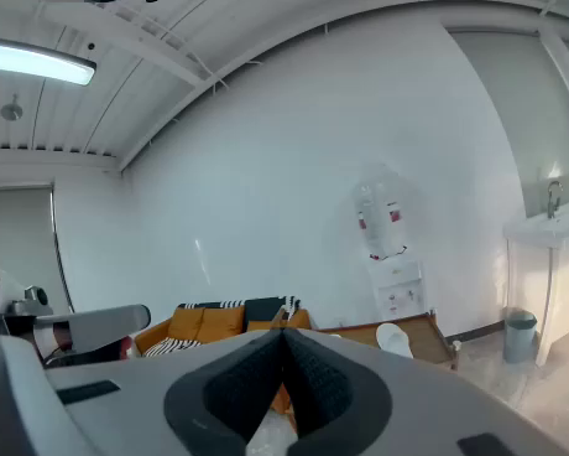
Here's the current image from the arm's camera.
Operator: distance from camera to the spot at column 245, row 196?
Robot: Looks like 1.575 m.
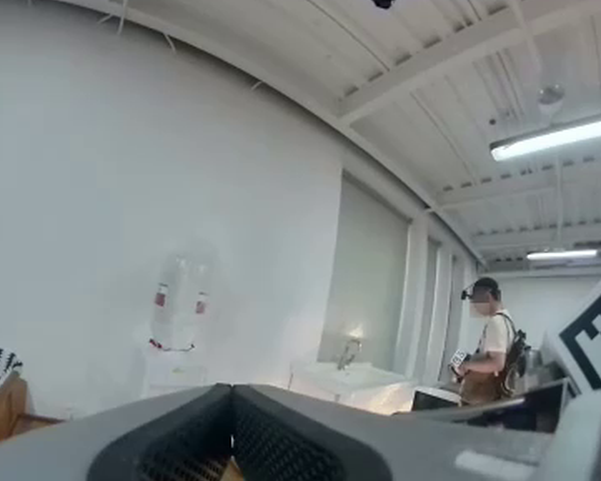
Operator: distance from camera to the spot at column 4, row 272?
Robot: Looks like 0.637 m.
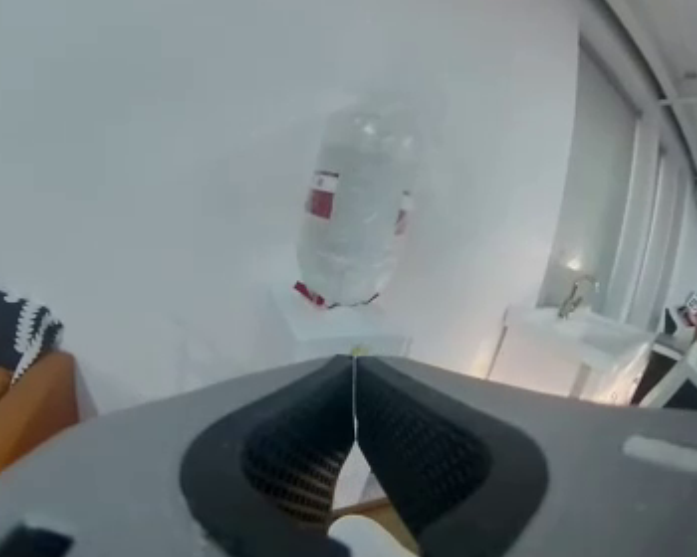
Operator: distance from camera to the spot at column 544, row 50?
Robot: Looks like 0.996 m.
